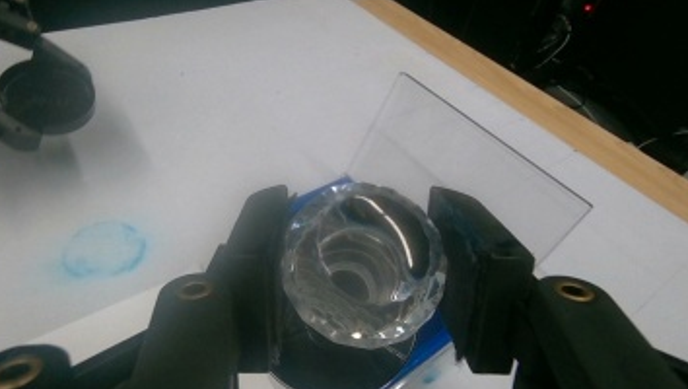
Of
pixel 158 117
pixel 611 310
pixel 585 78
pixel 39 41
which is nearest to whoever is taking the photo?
pixel 611 310

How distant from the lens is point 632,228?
0.34 meters

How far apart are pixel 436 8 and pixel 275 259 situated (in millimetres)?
1530

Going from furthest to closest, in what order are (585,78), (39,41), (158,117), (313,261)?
(585,78), (158,117), (39,41), (313,261)

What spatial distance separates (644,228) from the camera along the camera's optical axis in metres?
0.34

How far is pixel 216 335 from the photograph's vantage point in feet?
0.20

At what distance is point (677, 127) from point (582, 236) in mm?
1584

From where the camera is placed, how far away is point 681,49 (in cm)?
150.0

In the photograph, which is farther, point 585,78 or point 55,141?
point 585,78

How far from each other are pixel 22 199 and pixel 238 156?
0.15 m

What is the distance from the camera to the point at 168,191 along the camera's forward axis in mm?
297

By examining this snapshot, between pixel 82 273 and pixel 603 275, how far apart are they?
343mm

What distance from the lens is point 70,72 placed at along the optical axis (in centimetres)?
27.2

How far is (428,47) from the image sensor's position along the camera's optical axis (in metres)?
0.55

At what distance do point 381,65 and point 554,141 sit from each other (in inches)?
7.49

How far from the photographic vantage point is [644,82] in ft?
5.35

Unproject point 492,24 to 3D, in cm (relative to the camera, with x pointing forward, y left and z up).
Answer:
(144.7, -49.2, 56.5)

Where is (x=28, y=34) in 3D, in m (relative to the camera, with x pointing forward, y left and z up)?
(0.273, 0.210, 0.107)

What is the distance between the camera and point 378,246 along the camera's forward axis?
90mm

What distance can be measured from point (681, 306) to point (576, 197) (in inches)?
6.07

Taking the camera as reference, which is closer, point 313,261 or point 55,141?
point 313,261

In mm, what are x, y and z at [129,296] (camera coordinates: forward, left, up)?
(237, 125, -59)

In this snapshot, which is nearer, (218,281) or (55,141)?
(218,281)
